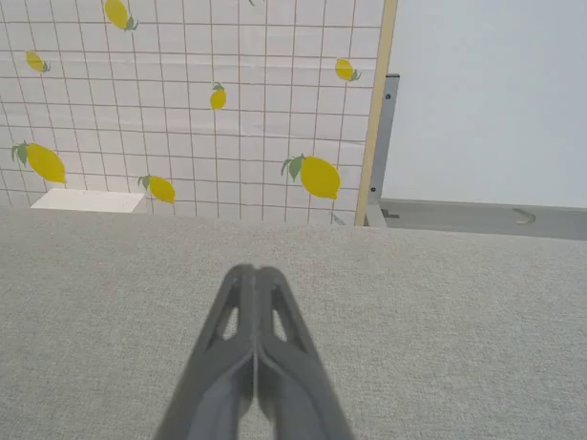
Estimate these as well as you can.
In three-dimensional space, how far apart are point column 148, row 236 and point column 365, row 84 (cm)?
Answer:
Around 58.4 centimeters.
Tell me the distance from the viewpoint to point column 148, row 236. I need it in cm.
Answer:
Around 43.1 centimeters.
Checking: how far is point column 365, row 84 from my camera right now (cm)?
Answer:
Around 88.2 centimeters.
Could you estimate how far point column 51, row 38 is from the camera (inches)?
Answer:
Around 33.8 inches.
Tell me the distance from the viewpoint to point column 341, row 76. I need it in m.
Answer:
Around 0.877 meters.
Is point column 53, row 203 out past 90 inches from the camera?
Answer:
No.
